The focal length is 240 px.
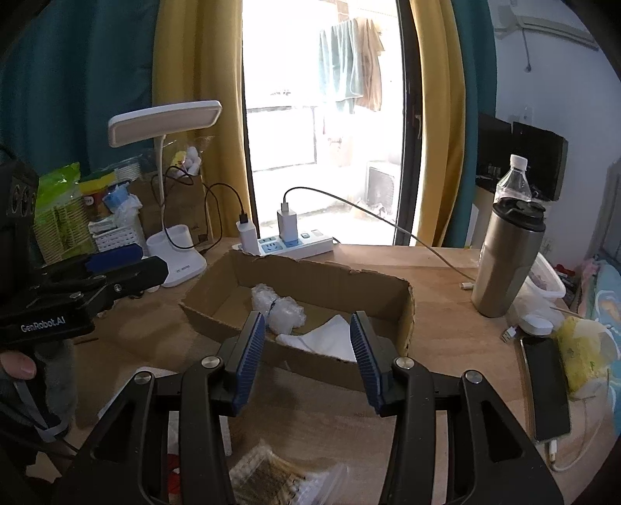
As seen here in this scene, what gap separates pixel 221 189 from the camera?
0.55 metres

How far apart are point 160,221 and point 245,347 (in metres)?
0.47

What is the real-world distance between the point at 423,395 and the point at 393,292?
0.761 ft

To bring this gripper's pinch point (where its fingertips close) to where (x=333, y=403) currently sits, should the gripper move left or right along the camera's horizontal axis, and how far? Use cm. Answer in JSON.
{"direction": "right", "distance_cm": 2.6}

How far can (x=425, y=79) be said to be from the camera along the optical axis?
0.64 m

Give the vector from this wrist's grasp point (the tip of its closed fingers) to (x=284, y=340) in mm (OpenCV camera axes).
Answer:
(-28, 66, 141)

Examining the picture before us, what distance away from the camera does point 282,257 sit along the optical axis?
12.72 inches

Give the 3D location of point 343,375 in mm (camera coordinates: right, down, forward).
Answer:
(35, 116, 205)

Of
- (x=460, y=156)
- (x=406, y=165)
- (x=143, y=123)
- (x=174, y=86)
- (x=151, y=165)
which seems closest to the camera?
(x=143, y=123)

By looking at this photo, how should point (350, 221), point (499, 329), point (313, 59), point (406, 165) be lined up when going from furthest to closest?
1. point (350, 221)
2. point (313, 59)
3. point (406, 165)
4. point (499, 329)

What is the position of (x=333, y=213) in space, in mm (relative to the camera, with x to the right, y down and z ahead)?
(241, -368, 2150)

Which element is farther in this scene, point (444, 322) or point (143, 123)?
point (444, 322)

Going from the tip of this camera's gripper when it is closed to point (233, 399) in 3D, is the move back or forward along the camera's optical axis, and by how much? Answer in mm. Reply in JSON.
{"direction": "back", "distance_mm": 64}

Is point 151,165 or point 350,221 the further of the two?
point 350,221

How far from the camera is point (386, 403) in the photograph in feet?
0.21

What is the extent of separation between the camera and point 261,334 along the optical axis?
110mm

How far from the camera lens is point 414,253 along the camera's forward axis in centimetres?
44.5

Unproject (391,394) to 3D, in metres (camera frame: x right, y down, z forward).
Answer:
(0.029, 0.047, 0.067)

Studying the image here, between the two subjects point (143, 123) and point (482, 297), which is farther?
point (482, 297)

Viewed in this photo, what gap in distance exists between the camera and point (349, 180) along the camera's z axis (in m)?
1.76

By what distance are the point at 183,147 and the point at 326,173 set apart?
151.6cm

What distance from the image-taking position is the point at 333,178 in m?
1.80

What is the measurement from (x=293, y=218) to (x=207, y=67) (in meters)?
0.44

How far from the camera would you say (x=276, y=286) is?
348mm

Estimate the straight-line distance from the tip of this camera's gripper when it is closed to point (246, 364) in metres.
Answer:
0.05

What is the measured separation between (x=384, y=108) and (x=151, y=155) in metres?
1.40

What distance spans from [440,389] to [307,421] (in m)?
0.18
